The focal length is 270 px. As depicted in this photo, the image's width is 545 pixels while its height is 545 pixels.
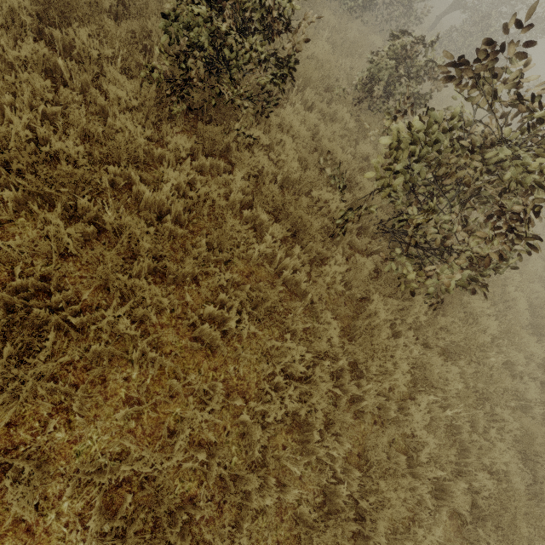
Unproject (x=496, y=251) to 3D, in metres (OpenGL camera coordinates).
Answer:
(3.56, 0.33, -4.32)

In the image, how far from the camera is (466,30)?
1327 centimetres

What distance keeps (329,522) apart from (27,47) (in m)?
6.59

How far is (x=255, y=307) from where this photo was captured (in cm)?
374

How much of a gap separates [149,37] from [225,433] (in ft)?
22.1

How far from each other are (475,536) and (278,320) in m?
3.94

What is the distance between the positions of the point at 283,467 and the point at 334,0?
15.5 metres

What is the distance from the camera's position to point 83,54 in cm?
396

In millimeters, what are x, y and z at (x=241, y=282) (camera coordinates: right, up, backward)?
(-450, -142, -3949)

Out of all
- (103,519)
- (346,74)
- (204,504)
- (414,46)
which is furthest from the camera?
(346,74)

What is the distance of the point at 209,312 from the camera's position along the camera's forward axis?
10.9 feet

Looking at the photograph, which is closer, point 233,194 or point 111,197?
point 111,197

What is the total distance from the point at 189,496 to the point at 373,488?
6.38 feet

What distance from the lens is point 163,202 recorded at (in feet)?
11.8

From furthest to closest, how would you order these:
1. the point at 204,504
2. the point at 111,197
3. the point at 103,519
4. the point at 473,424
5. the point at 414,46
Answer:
1. the point at 414,46
2. the point at 473,424
3. the point at 111,197
4. the point at 204,504
5. the point at 103,519

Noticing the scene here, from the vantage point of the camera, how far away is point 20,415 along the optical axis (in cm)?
238

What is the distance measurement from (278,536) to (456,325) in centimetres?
444

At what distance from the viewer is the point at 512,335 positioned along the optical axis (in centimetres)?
569

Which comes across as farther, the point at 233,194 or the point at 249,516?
the point at 233,194

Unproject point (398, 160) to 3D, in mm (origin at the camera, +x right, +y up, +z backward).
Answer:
(1701, 1507, -3666)

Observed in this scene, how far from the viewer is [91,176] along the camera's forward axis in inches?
135

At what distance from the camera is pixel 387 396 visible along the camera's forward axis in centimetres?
411
